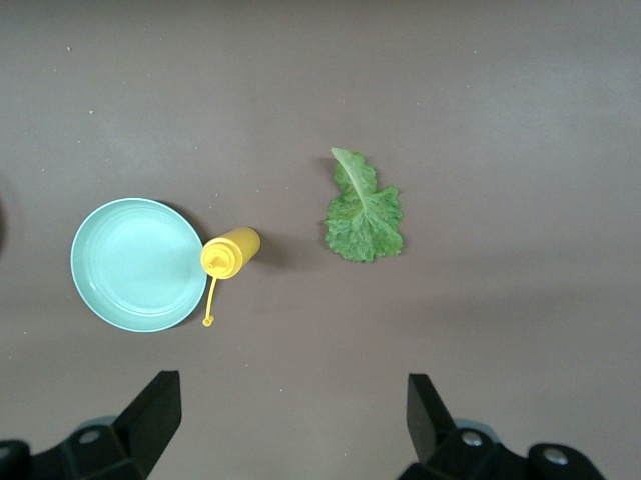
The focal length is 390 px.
The gripper's vertical error to the green lettuce leaf, expressed in its own frame, is 5 centimeters up.
Relative to the gripper, the yellow squeeze bottle is on the left.
In the photo, the green lettuce leaf is found to the right of the gripper.
Along where the gripper points, the separation between its tips and the green lettuce leaf is 39 centimeters.
